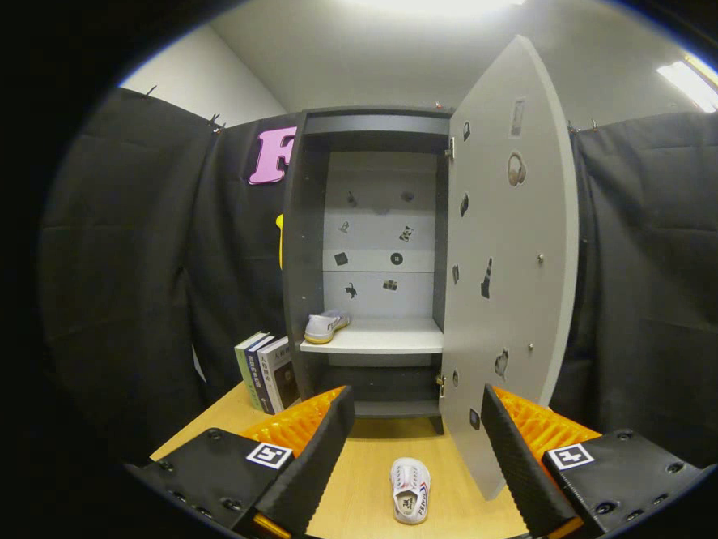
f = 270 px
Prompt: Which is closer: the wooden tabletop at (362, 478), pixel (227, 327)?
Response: The wooden tabletop at (362, 478).

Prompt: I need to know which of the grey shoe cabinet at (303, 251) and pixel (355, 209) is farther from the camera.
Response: Pixel (355, 209).

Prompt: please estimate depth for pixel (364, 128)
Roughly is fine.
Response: About 0.50 metres.

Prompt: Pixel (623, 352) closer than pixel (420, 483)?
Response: No.

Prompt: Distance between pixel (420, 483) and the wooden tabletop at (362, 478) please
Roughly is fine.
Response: About 0.14 metres.

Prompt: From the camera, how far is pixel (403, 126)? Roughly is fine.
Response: About 0.50 metres.

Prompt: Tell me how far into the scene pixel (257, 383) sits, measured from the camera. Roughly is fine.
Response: About 0.66 metres.

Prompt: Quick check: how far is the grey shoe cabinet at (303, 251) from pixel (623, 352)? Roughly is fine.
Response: About 1.16 metres.

